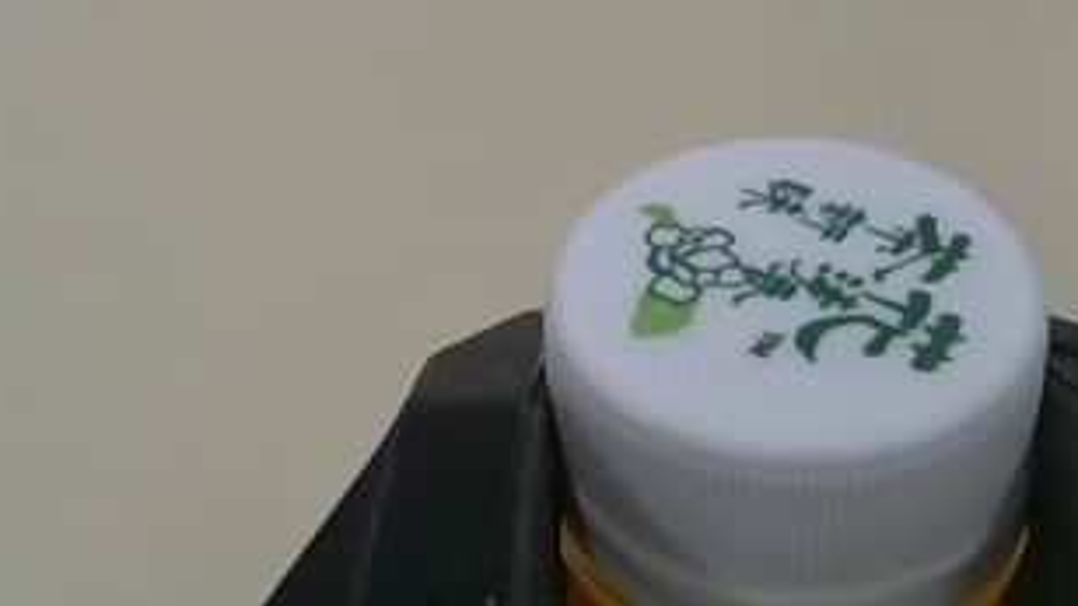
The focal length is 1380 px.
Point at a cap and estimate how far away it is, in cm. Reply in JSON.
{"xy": [796, 331], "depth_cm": 8.0}
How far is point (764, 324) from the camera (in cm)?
8.1
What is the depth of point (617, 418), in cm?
7.6
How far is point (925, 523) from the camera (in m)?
0.076
